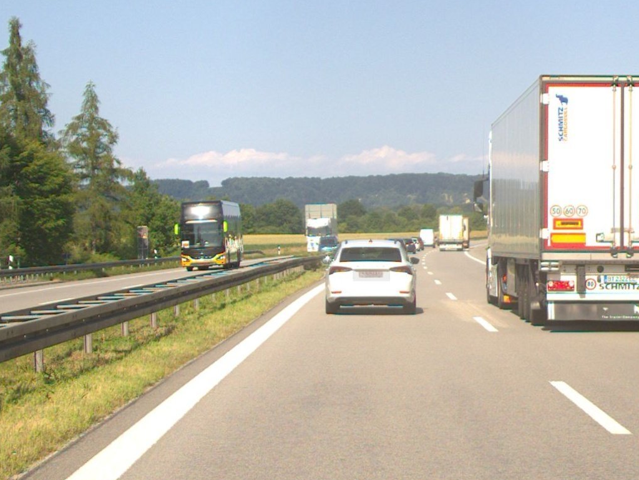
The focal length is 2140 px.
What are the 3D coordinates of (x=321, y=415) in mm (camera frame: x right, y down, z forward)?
(18, 1447, 17800)

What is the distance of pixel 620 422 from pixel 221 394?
447 cm

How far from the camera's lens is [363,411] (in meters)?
18.3

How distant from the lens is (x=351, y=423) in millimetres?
17204

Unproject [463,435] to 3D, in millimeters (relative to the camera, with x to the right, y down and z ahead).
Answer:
(1100, 1486, 16317)

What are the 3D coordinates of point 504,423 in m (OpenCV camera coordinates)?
(1.49, 1.47, 17.19)

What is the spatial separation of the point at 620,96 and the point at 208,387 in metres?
13.4

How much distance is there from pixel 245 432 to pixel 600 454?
2985mm

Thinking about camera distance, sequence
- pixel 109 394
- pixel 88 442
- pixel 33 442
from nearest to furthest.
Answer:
pixel 33 442, pixel 88 442, pixel 109 394

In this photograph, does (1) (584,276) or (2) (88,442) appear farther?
(1) (584,276)

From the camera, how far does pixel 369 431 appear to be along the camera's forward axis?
54.1 ft

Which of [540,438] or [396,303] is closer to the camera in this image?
[540,438]

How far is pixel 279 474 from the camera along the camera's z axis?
1357 centimetres

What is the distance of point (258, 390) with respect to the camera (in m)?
20.4

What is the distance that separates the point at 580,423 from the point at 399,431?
1630 mm

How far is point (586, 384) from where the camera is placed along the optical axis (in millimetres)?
21453

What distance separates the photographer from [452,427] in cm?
1687

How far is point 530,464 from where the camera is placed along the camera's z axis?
1406cm

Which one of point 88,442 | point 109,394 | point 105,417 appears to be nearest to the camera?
point 88,442

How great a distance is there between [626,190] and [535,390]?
1228 cm

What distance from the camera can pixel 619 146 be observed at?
32636 millimetres

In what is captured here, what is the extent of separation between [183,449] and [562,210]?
18.2 meters

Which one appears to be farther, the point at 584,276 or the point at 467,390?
the point at 584,276
